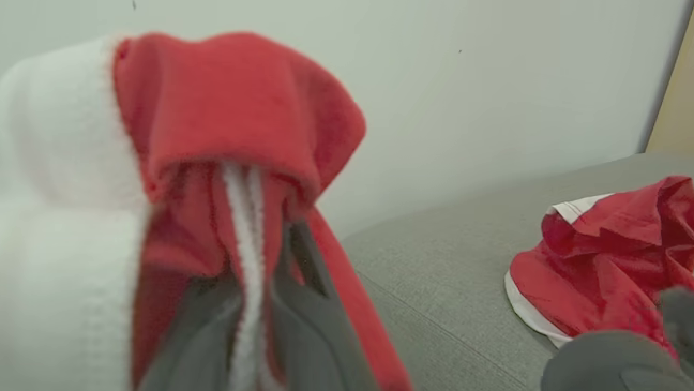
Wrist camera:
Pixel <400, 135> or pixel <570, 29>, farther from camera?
Pixel <570, 29>.

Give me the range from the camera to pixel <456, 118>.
Maybe 38.1in.

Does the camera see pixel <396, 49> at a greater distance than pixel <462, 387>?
Yes

